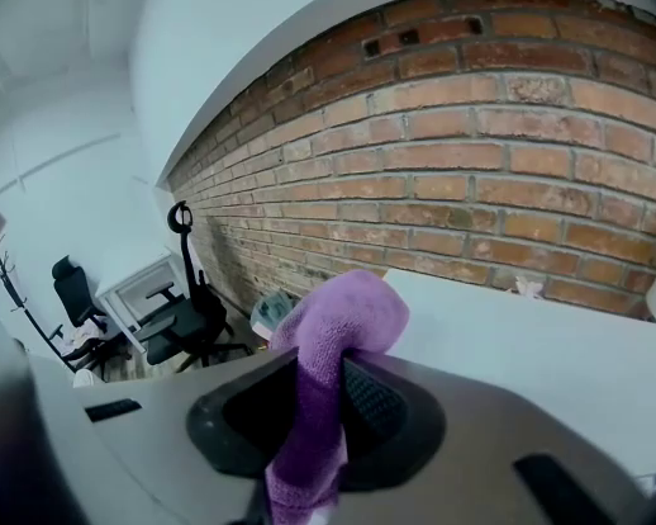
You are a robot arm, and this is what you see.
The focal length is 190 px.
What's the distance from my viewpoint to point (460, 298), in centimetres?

Close to 18.9 cm.

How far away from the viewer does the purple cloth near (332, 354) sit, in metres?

I'd say 0.098 m.

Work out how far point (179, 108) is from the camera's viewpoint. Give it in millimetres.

513 mm.

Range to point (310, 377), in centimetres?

9.5 cm or so.

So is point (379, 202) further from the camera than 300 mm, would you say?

Yes.

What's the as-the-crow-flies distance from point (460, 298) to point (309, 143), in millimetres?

Estimated: 483 mm.

